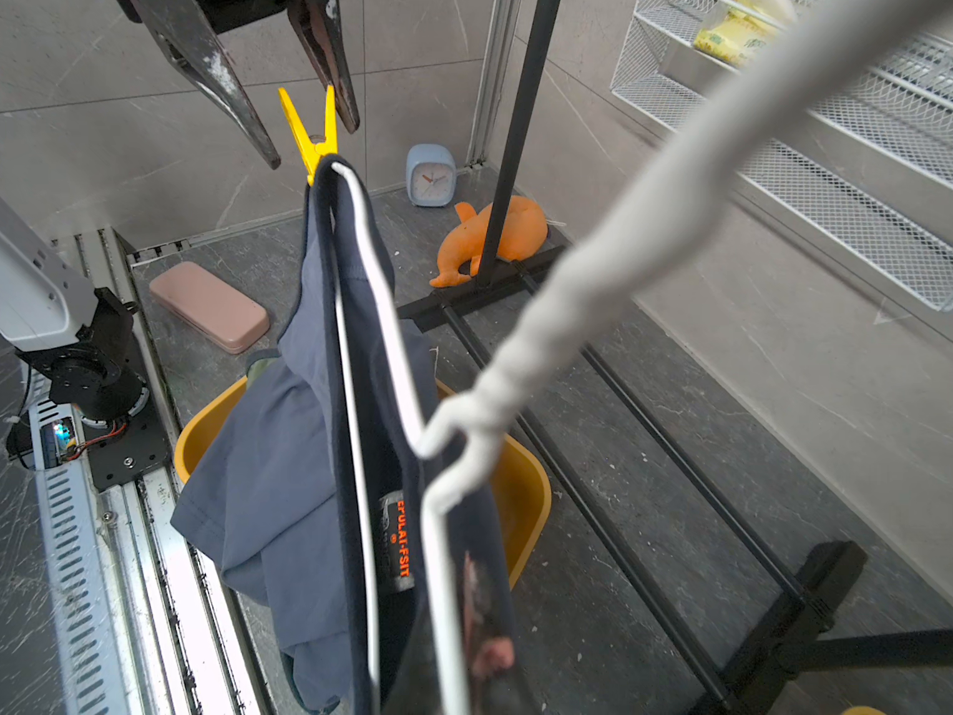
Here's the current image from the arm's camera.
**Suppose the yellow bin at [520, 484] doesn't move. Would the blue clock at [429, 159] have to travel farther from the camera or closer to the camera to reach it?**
closer

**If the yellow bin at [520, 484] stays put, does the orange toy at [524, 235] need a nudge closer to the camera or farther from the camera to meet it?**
closer

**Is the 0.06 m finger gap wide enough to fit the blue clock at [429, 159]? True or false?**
false

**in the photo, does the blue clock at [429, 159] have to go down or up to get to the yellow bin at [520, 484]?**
down

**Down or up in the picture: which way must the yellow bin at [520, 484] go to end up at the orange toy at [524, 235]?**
up

